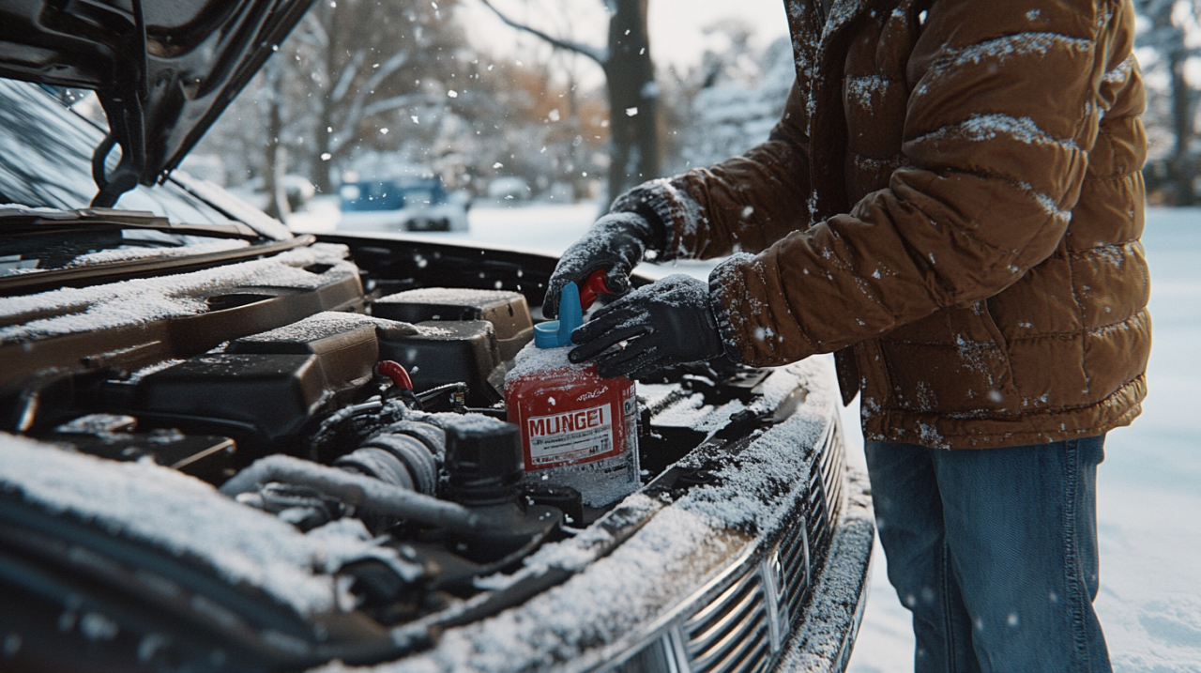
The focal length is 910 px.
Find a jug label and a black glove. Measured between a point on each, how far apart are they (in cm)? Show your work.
Jug label: at (570, 435), depth ≈ 115.5 cm
Black glove: at (651, 329), depth ≈ 115.9 cm
Difference across the image ≈ 16.8 cm
Depth difference = 115.9 - 115.5 = 0.4 cm
Total distance = √(difference across the image² + depth difference²) = √(16.8² + 0.4²) = 16.8 cm
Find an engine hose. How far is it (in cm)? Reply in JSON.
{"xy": [353, 492], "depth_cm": 91.2}
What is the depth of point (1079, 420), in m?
1.163
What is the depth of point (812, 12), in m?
1.363
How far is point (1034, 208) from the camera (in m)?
1.036
